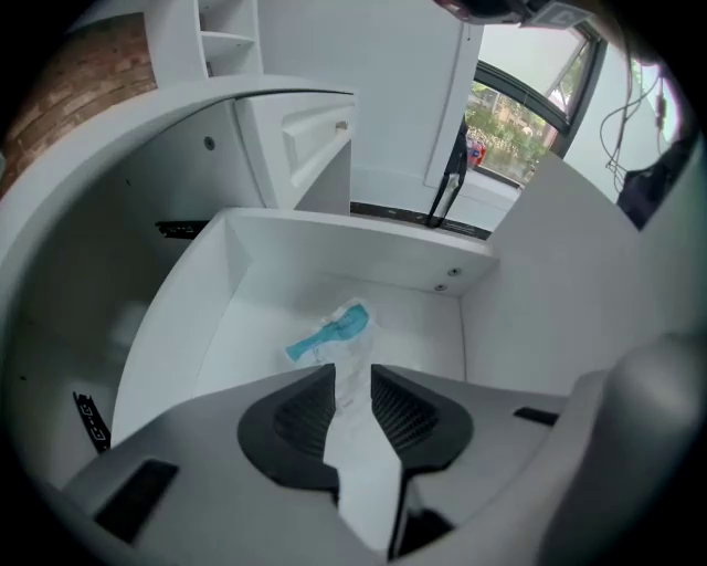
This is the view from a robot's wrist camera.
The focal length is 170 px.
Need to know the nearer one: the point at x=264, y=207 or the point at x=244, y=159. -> the point at x=244, y=159
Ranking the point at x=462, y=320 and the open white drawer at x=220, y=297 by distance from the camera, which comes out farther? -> the point at x=462, y=320
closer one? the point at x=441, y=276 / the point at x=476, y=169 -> the point at x=441, y=276
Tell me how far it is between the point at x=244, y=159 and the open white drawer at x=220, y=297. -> approx. 6 inches
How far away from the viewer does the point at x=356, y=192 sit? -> approx. 35 inches
